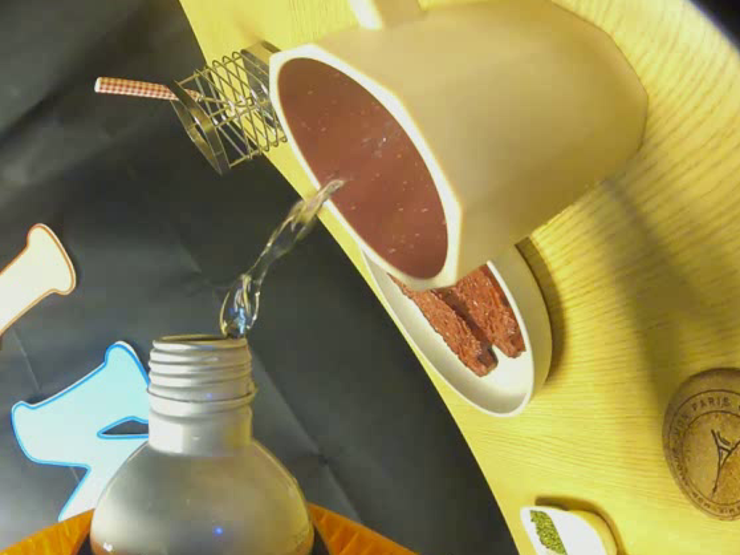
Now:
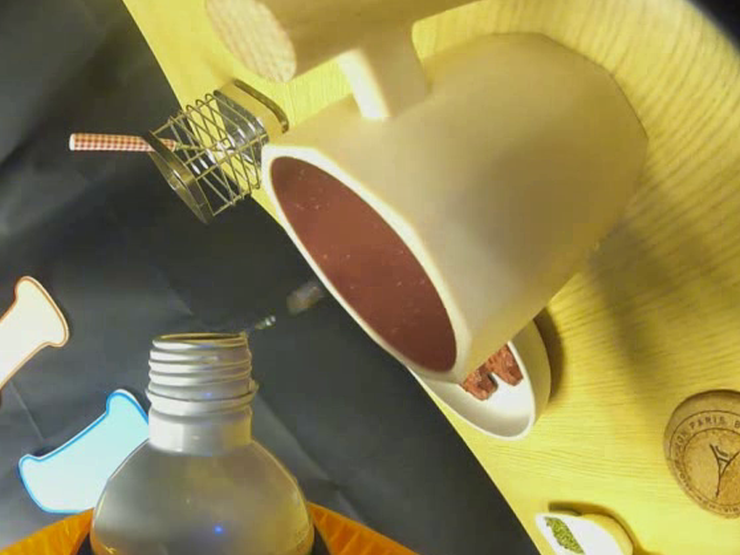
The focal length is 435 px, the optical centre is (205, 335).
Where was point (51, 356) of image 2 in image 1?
[55, 303]
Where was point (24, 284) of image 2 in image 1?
[37, 231]
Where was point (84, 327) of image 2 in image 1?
[91, 277]
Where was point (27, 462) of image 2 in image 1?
[20, 410]
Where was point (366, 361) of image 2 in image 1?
[368, 334]
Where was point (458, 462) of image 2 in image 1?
[448, 446]
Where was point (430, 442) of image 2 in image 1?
[422, 423]
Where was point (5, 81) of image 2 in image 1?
[40, 35]
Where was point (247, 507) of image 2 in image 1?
moved
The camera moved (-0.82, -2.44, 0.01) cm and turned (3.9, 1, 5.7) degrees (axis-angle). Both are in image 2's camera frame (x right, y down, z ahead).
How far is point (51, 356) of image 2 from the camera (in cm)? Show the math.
Same point in image 1: (55, 303)
Lens distortion: small
Corrected for the turn = (55, 303) rotated by (-3.9, -1, -5.7) degrees = (46, 348)
Parallax in y = 348 - 356 = -8 px, too small to triangulate
Estimated depth ≈ 69.0 cm
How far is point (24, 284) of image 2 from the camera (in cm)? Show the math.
Same point in image 1: (37, 231)
Lens distortion: too large to triangulate
Estimated depth ≈ 74.2 cm
